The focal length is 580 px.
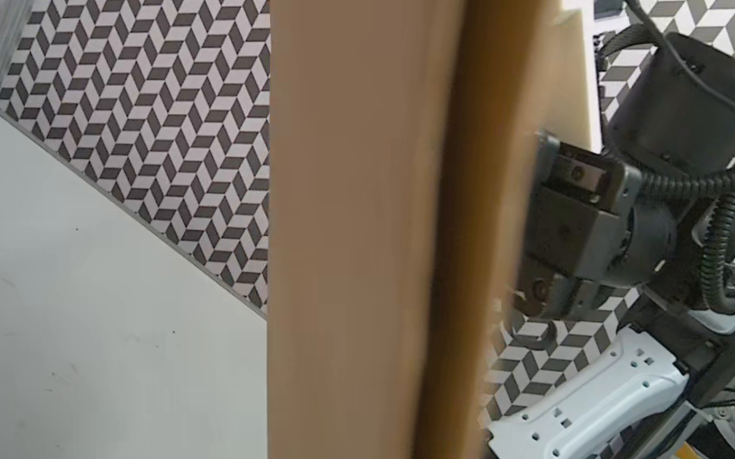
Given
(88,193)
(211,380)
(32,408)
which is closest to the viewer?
(32,408)

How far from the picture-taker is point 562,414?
50.0cm

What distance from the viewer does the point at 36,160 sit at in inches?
27.95

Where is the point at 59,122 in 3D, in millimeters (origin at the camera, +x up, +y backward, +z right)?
(143, -774, -442)

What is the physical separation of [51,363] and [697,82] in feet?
1.649

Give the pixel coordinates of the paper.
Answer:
[367,62]

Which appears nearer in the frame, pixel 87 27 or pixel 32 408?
pixel 32 408

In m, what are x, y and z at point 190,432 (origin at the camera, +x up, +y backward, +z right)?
(-0.168, -0.528, -0.161)

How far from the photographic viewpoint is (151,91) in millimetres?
748

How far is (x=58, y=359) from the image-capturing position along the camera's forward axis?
0.496 metres

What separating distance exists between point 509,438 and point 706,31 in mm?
466

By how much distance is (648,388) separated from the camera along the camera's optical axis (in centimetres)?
52.4

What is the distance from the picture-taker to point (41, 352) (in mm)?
488

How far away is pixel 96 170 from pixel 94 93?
0.103m

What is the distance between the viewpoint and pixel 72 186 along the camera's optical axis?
710mm

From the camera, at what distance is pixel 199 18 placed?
713 mm

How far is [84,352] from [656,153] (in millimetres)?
475

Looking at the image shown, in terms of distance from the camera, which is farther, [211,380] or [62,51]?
[62,51]
